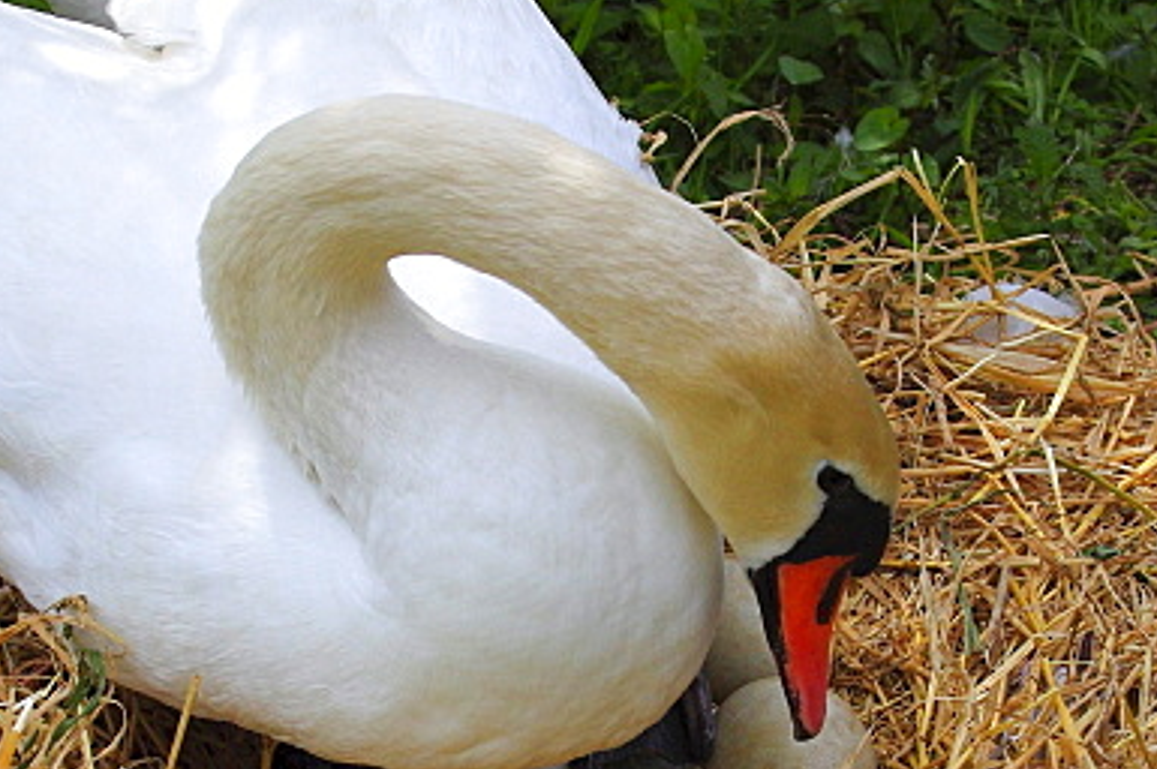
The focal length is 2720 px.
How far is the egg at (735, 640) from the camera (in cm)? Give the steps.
Edge pixels: (726, 563), (760, 682)
True span ≈ 12.3 cm
Span in pixels = √((760 − 726)² + (682 − 563)²) = 124 px
Depth = focal length × true span / span in pixels = 2720 × 12.3 / 124 = 269.8 cm
